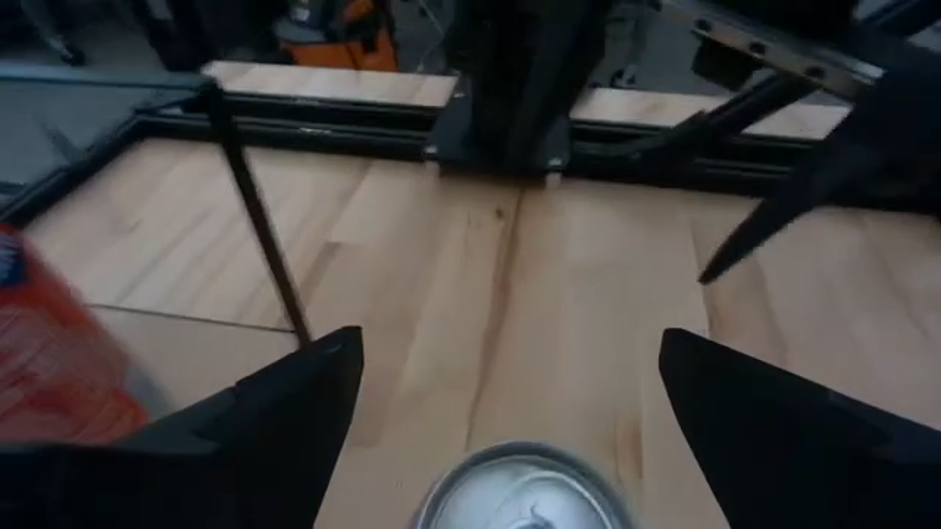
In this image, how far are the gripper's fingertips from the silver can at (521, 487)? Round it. 4 cm
